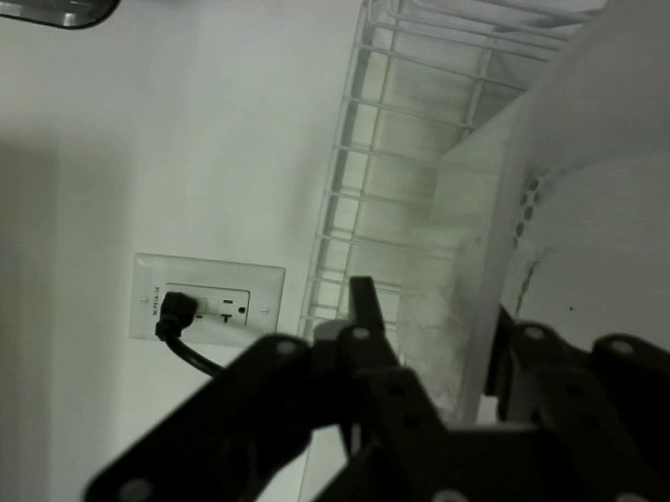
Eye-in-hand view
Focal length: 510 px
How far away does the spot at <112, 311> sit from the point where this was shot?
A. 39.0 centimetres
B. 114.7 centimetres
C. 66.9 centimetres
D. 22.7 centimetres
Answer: A
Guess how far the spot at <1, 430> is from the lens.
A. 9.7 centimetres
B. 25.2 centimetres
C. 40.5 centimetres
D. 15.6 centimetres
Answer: C
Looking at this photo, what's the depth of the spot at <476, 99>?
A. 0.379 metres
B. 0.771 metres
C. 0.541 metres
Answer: A
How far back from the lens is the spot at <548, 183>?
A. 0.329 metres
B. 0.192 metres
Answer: A
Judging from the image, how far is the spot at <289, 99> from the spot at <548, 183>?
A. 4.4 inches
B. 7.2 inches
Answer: B
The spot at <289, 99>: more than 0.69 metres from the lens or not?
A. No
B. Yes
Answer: A
